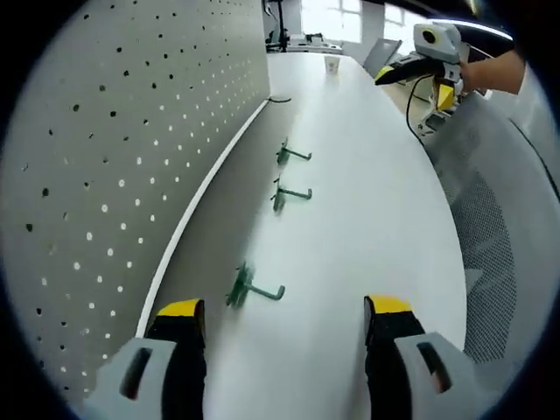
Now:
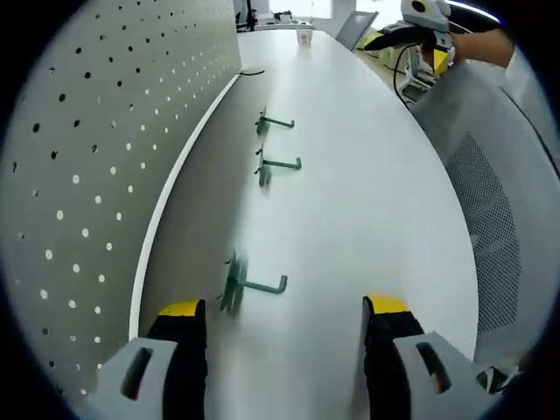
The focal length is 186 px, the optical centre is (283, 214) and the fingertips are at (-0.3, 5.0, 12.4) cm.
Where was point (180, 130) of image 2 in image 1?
[210, 152]
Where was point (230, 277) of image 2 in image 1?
[239, 280]
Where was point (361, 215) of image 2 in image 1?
[360, 241]
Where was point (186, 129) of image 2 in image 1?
[216, 151]
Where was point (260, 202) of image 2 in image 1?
[272, 224]
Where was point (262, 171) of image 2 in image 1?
[277, 197]
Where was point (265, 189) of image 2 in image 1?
[278, 213]
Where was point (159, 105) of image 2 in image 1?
[195, 129]
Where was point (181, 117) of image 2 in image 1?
[212, 140]
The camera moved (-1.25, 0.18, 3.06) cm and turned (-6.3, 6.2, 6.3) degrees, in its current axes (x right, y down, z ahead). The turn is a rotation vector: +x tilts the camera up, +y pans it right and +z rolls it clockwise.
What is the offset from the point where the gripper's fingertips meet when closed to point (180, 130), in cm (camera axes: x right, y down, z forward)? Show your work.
Match in image 1: (210, 152)
Lens distortion: too large to triangulate
Depth: about 18.0 cm
Right of the camera: about -12.2 cm
Down from the camera: about -9.9 cm
From the fingertips = (right, down, depth) - fingertips = (-12.2, -9.9, 18.0) - (-0.3, 5.0, 12.4) = (-11.9, -14.9, 5.6) cm
Would closing now pinch that exact spot? no
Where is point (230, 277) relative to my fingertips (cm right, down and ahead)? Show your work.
Match in image 1: (239, 280)
Lens distortion: too large to triangulate
Depth: about 12.2 cm
Right of the camera: about -3.7 cm
Down from the camera: about 4.4 cm
From the fingertips = (right, down, depth) - fingertips = (-3.7, 4.4, 12.2) - (-0.3, 5.0, 12.4) = (-3.4, -0.6, -0.2) cm
Would closing now pinch that exact spot? maybe
